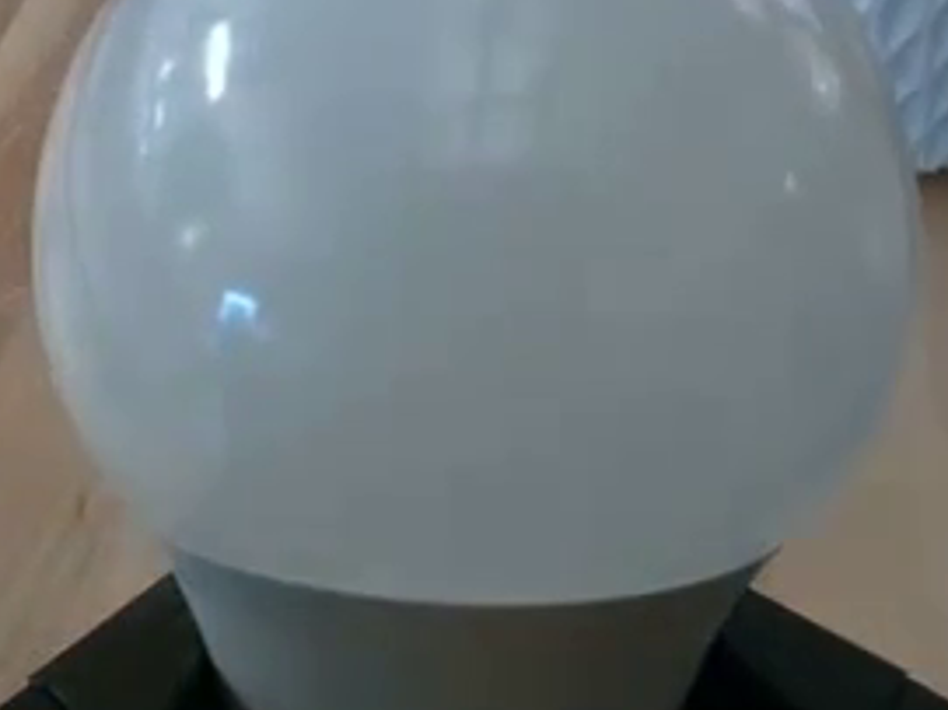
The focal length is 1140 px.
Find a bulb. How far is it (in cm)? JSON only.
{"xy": [480, 204], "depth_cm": 5.4}
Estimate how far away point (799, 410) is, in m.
0.06
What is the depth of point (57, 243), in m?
0.06
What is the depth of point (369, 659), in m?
0.06
